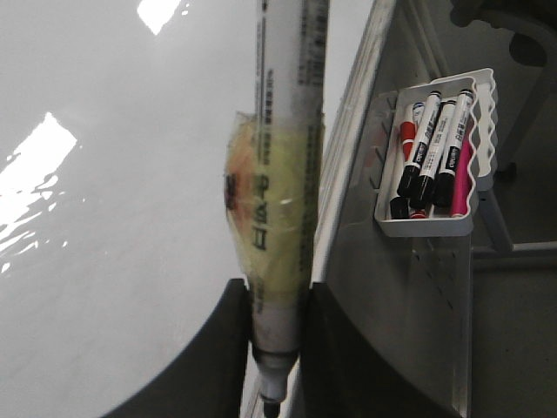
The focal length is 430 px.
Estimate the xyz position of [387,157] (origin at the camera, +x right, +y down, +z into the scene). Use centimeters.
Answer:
(11.7, -3.7, 46.2)

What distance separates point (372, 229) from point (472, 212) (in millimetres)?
89

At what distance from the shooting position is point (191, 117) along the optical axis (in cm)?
24.6

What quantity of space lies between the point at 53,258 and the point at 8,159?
0.176 feet

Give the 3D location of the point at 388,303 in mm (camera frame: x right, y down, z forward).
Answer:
(106, 109, 419)

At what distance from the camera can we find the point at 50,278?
18.2 cm

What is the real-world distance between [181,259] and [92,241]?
0.040 metres

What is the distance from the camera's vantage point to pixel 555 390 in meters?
0.809

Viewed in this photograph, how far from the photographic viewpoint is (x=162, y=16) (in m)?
0.277

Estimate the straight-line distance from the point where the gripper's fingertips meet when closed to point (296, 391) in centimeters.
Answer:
8.5

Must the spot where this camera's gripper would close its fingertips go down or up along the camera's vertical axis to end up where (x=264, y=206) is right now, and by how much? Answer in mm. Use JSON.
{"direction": "up", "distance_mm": 30}

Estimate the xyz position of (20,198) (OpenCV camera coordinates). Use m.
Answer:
(-0.116, 0.003, 0.194)

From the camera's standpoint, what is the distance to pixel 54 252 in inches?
7.37

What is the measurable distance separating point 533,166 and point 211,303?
1.203 meters

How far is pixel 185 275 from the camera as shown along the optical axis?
20.0cm

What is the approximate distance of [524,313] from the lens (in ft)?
2.981

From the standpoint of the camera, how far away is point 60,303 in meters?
0.178

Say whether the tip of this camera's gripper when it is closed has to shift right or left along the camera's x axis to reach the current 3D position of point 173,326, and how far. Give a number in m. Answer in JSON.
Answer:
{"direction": "left", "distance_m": 0.045}

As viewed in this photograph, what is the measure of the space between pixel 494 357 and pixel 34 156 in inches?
37.15

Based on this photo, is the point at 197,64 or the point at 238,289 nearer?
the point at 238,289

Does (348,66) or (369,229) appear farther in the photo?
(369,229)

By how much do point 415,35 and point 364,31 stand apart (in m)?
0.272

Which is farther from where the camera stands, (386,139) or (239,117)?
(386,139)

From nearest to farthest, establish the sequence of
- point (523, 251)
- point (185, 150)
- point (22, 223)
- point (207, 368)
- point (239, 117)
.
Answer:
point (207, 368)
point (239, 117)
point (22, 223)
point (185, 150)
point (523, 251)

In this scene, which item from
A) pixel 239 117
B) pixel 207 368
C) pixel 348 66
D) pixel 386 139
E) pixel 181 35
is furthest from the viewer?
pixel 386 139

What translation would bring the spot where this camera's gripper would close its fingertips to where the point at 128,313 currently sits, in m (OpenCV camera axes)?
(-0.064, 0.019, 0.068)

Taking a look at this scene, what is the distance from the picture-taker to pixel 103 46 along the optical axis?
0.817 ft
